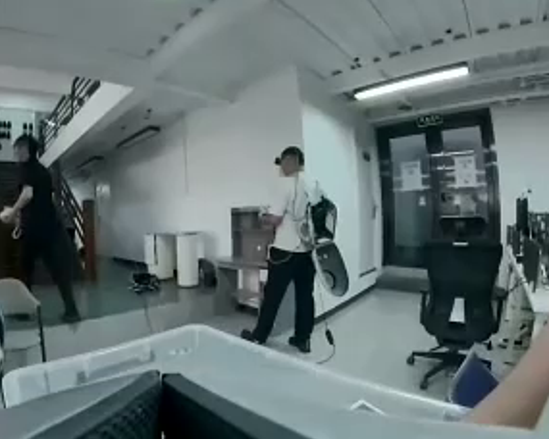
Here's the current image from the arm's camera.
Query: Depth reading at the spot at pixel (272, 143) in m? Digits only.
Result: 3.28
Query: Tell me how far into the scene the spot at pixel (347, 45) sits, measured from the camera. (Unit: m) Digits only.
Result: 2.89
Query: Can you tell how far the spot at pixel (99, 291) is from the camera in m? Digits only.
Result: 3.03
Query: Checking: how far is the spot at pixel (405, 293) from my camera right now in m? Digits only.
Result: 4.49
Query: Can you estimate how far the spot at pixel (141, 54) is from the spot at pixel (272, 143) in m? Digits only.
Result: 1.67
